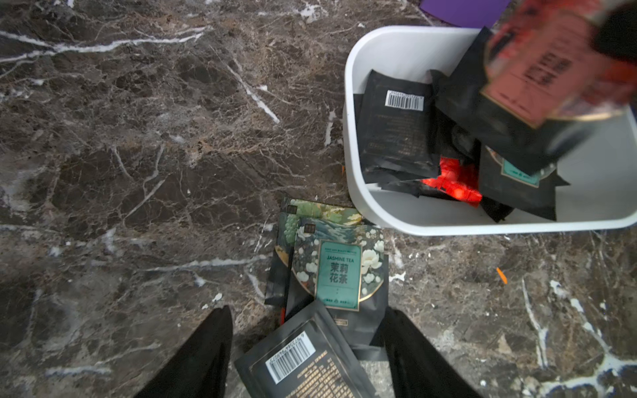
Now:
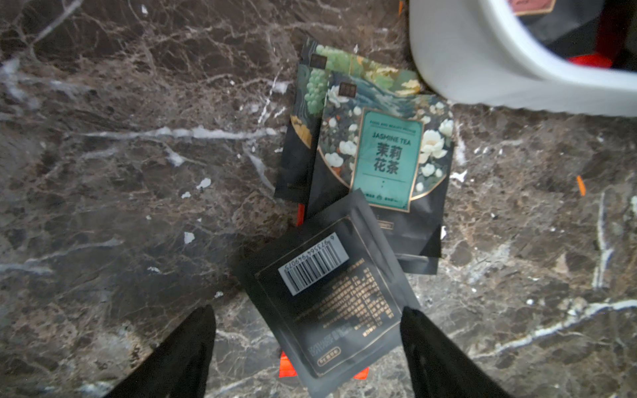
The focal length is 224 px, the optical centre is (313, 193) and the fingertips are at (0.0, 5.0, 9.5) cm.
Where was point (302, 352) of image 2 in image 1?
out of view
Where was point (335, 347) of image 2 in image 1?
out of view
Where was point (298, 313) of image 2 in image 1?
out of view
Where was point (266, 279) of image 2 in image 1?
[257, 371]
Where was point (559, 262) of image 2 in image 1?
[500, 343]
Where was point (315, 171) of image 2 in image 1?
[290, 285]
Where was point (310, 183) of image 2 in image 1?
[287, 293]
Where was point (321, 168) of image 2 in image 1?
[294, 283]
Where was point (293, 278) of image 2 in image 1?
[276, 369]
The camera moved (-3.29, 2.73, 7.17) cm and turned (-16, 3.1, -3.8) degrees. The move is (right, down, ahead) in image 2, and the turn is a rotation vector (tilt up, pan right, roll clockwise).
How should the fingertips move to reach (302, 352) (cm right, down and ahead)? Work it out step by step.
Same point in image 1: out of view, so can't triangulate
Depth by eye ≈ 12.5 cm
Right of the camera ≈ -0.6 cm
Down from the camera ≈ 8.4 cm
Offset = (right, down, depth) − fingertips = (-0.6, 8.4, 12.5) − (0.0, 5.0, 9.5) = (-0.6, 3.4, 3.0) cm
Would the fingertips close on that exact spot? no
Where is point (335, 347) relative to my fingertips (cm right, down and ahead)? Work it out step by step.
Same point in image 1: out of view, so can't triangulate
Depth by eye ≈ 12.6 cm
Right of the camera ≈ 1.3 cm
Down from the camera ≈ 8.2 cm
Offset = (right, down, depth) − fingertips = (1.3, 8.2, 12.6) − (0.0, 5.0, 9.5) = (1.3, 3.2, 3.1) cm
Would the fingertips close on that exact spot? no
